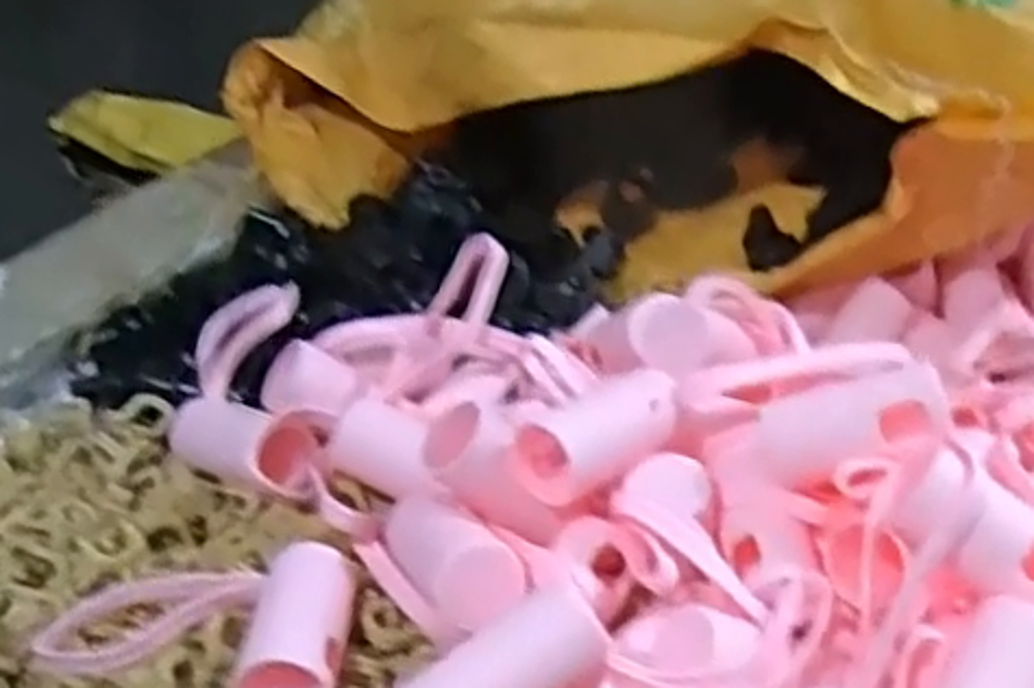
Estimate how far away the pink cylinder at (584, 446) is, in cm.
45.1
